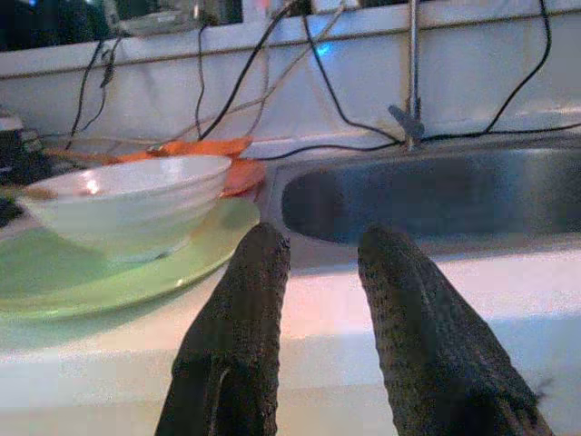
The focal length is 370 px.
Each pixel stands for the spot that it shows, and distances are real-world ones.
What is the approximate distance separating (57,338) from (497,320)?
0.248 meters

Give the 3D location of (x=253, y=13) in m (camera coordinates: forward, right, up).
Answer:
(0.629, -0.067, 0.355)

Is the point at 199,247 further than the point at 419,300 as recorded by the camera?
Yes

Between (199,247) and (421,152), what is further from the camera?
(421,152)

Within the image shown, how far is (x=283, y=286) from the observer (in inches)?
3.73

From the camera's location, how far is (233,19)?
0.626m

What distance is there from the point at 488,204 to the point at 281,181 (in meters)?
0.350

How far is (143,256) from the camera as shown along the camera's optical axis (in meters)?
0.274

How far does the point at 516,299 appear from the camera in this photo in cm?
20.5

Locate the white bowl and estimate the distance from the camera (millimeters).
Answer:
(127,206), 242 millimeters

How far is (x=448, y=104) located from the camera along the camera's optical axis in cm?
66.2

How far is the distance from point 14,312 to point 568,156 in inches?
26.56

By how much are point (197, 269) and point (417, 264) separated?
0.202 m

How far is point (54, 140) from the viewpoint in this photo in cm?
67.2

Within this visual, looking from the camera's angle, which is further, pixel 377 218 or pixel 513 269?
pixel 377 218

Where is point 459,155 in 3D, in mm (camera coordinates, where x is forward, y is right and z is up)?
(591, 271, 102)

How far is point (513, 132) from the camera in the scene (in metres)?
0.658

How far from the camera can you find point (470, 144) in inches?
24.82
